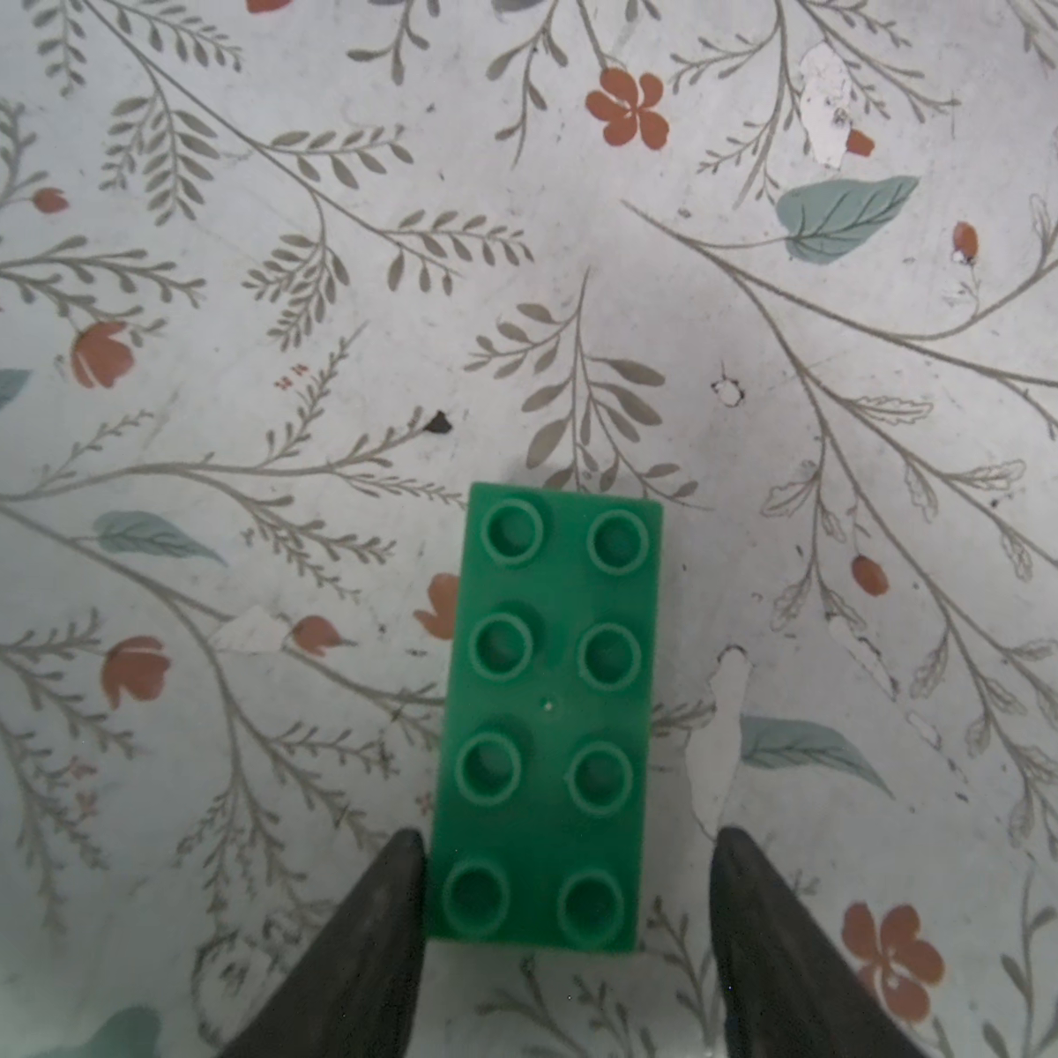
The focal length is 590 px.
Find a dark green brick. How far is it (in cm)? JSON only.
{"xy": [549, 715], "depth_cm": 8.3}
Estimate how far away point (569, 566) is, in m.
0.087
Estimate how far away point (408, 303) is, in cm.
11.6
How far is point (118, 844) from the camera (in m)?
0.099
